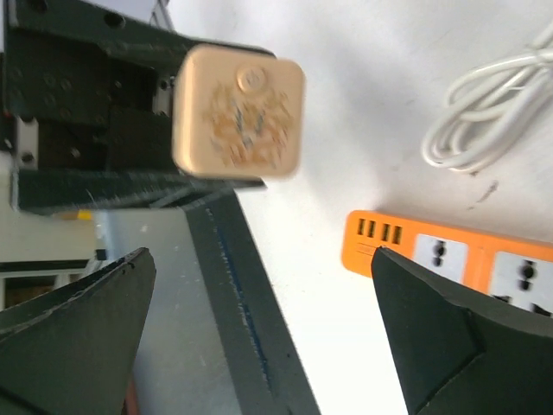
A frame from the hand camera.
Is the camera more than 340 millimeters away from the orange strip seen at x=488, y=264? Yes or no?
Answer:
no
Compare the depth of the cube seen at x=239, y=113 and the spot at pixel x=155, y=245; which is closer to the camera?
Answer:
cube seen at x=239, y=113
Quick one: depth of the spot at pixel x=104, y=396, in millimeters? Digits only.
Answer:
102
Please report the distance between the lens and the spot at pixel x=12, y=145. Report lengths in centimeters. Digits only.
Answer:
18.3
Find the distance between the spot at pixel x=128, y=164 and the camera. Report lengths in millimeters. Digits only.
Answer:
210
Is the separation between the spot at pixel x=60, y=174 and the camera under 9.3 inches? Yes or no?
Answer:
yes
